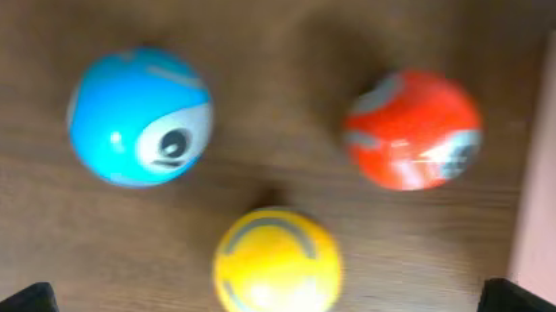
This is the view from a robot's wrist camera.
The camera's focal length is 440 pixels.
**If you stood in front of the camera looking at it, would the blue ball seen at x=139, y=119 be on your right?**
yes

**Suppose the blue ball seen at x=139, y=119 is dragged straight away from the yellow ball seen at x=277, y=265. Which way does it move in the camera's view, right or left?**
left

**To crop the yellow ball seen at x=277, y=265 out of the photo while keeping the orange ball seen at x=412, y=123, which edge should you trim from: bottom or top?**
bottom

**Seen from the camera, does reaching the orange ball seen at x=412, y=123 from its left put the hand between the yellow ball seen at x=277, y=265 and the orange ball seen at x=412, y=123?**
yes

